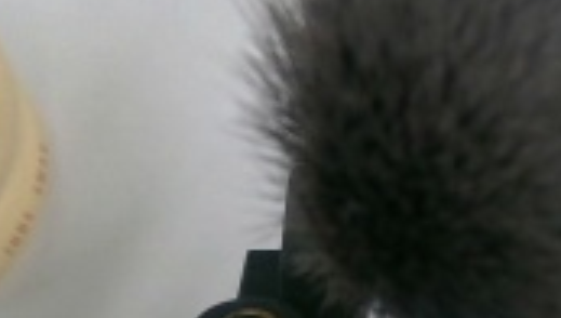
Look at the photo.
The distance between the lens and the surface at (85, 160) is ten inches.
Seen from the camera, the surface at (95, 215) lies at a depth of nine inches.
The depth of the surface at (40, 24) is eleven inches.
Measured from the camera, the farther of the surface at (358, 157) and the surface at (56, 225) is the surface at (56, 225).
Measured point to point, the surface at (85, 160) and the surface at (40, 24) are two inches apart.
